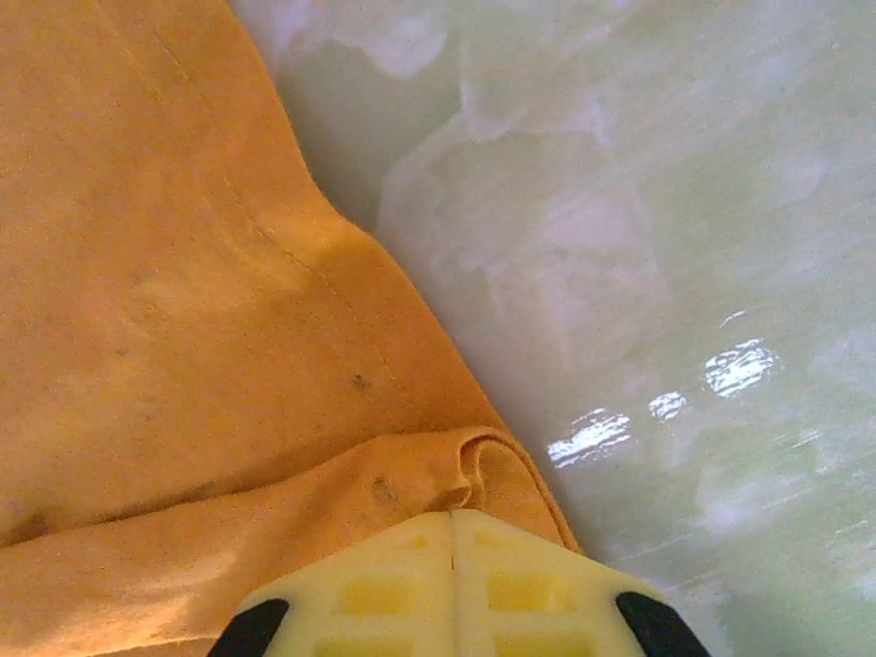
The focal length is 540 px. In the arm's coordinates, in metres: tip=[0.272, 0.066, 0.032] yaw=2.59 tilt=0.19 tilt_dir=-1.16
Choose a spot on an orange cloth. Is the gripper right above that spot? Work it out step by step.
Orange cloth: at (236, 396)
Where the gripper would land: (457, 512)
Gap right in the image ≈ -0.048 m
Gap up in the image ≈ 0.016 m
Image right, in the arm's axes = (cos(yaw), sin(yaw)) = (cos(2.59), sin(2.59)) = (-0.852, 0.524)
Image up, in the arm's axes = (-sin(yaw), cos(yaw)) = (-0.524, -0.852)
Move = gap right · image right + gap up · image up = -0.048 · (-0.852, 0.524) + 0.016 · (-0.524, -0.852) = (0.033, -0.039) m
Goal = tip + move = (0.272, 0.066) + (0.033, -0.039) = (0.305, 0.027) m
Length of the move = √(0.033² + (-0.039)²) = 0.051 m
Lined up (within 0.02 m)? 0.051 ≥ 0.02, so no
